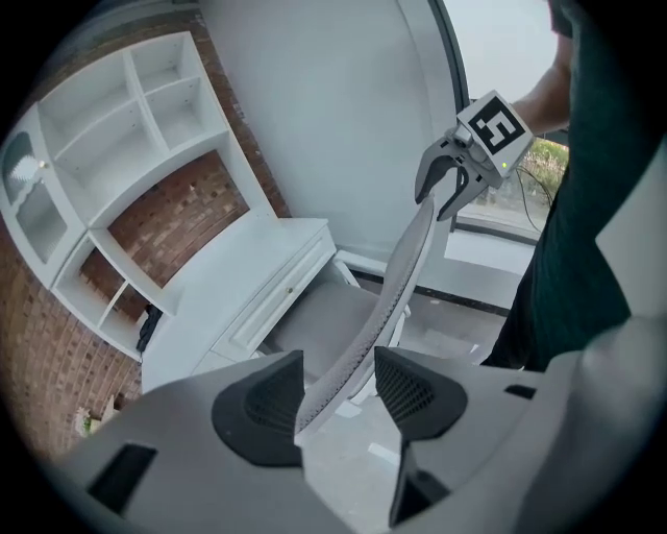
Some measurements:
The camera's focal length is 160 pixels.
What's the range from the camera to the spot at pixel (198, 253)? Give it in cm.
approx. 70.1 cm

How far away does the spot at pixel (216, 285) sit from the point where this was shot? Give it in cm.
approx. 54.2 cm

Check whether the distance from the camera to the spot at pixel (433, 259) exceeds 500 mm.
yes

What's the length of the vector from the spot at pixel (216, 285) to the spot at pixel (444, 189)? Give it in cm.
approx. 101.0 cm

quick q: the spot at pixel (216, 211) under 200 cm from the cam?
yes

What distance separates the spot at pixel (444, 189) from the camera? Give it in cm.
approx. 53.2 cm

